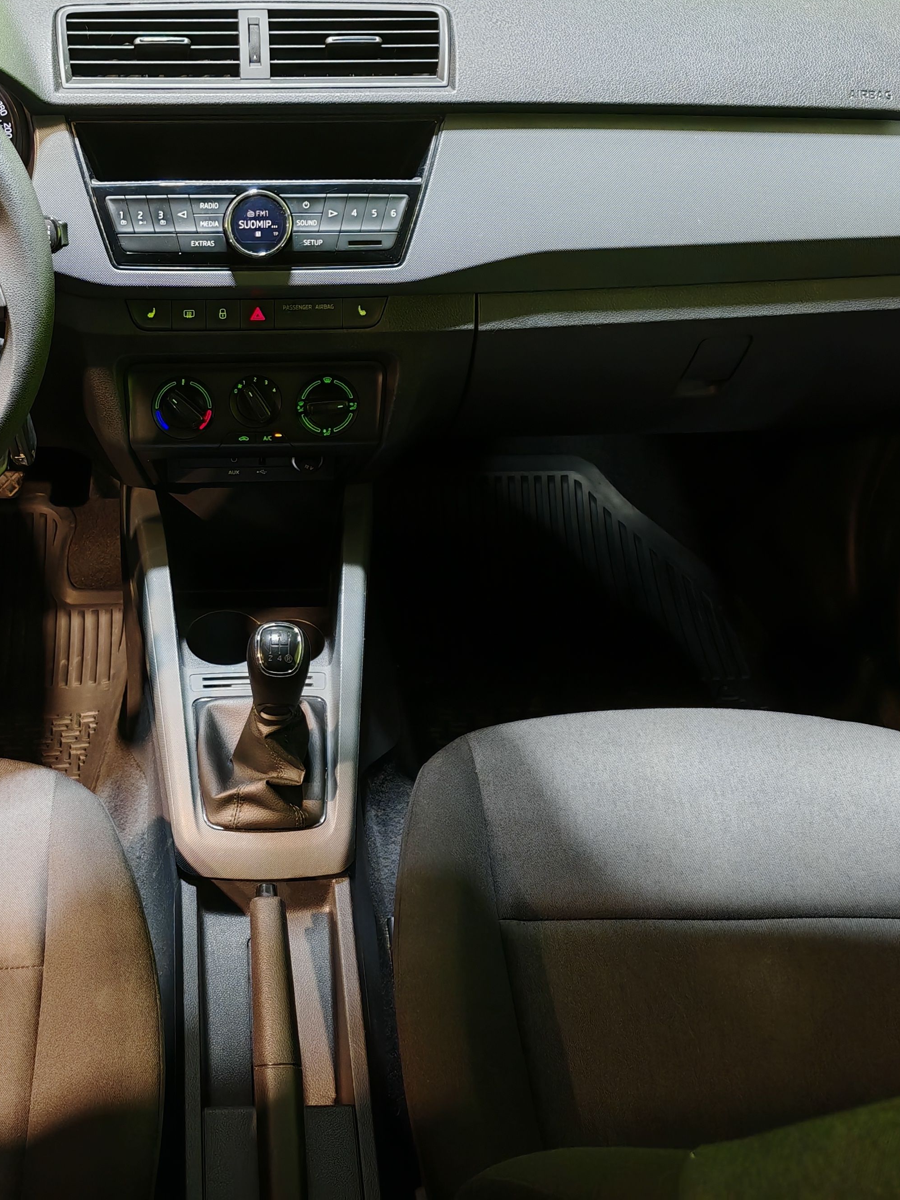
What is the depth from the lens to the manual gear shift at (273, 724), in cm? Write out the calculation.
Edges: (263, 622), (270, 830)
Real size across the view ~ 15.1 cm
Size in pixels = sqrt((270 - 263)**2 + (830 - 622)**2) = 208 px
Focal length ~ 1440 px
Depth = focal length * real size / size in pixels = 1440 * 15.1 / 208 = 104.5 cm
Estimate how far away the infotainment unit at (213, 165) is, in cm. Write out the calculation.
Edges: (91, 192), (420, 192)
Real size across the view ~ 24.4 cm
Size in pixels = 420 - 91 = 329 px
Depth = focal length * real size / size in pixels = 1440 * 24.4 / 329 = 106.8 cm
